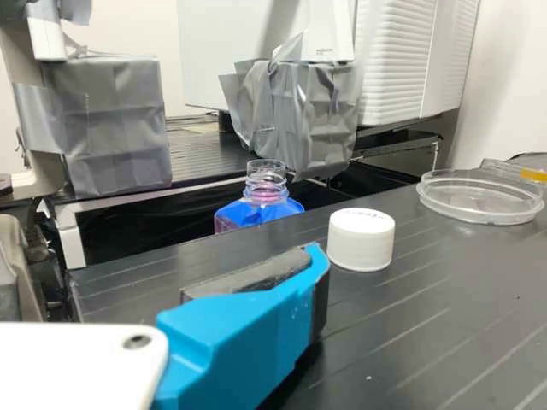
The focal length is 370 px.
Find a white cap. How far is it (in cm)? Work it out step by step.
Pixel: (362, 241)
Endpoints: (327, 237), (393, 242)
Apparent size = √((393 − 327)² + (242 − 237)²) = 66 px
Real size ≈ 3.8 cm
Distance from the camera = focal length × real size / apparent size = 370 × 3.8 / 66 = 21.3 cm
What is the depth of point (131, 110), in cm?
32.5
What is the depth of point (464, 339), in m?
0.165
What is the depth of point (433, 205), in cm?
30.9
